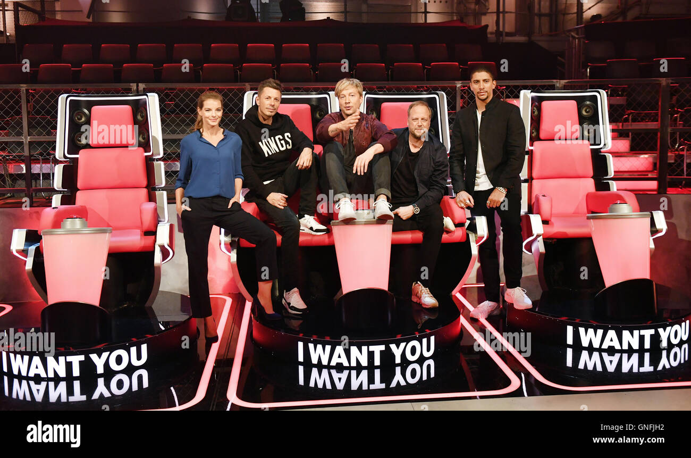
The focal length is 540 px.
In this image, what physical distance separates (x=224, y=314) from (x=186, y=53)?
5.65 metres

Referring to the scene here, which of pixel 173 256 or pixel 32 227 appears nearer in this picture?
pixel 173 256

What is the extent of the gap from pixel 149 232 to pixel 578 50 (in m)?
7.97

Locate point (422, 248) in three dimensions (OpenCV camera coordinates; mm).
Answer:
(428, 107, 2996)

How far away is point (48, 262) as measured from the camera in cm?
252

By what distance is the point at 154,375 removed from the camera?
2.46m

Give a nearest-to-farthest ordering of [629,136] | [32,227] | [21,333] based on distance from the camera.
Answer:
[21,333], [32,227], [629,136]

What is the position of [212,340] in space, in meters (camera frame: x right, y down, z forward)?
(-0.73, 0.61, 2.94)

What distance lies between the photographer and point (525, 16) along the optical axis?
10.9 metres

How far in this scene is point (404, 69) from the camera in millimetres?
7258

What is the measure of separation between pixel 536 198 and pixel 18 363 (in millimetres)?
2991

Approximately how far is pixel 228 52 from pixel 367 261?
635 cm

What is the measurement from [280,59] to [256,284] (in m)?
5.70

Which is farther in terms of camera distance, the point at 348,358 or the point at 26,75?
the point at 26,75

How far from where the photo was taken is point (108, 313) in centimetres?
254

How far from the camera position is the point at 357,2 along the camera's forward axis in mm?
11219

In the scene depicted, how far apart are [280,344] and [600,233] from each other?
177 centimetres

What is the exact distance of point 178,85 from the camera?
481 centimetres

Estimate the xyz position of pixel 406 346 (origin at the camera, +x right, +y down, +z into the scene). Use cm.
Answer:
(29, 54, 250)

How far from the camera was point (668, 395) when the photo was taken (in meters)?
2.17

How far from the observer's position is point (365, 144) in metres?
3.06
